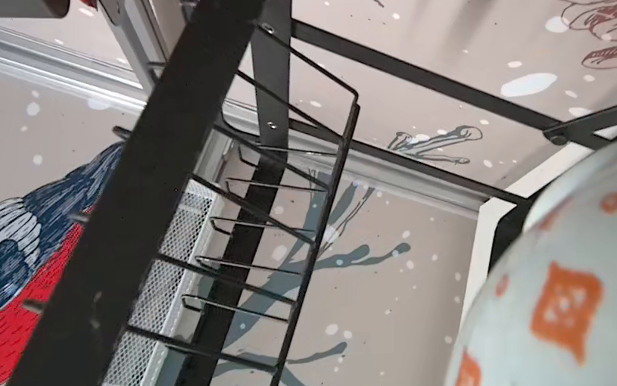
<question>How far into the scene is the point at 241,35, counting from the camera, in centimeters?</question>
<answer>roughly 16.8 cm</answer>
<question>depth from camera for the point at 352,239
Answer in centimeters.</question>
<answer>roughly 70.4 cm</answer>
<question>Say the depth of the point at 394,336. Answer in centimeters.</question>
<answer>roughly 67.7 cm</answer>
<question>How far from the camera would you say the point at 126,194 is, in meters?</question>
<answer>roughly 0.152 m</answer>
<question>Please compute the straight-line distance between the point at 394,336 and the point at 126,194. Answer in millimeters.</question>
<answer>roughly 578 mm</answer>
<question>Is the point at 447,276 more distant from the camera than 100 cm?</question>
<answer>no</answer>
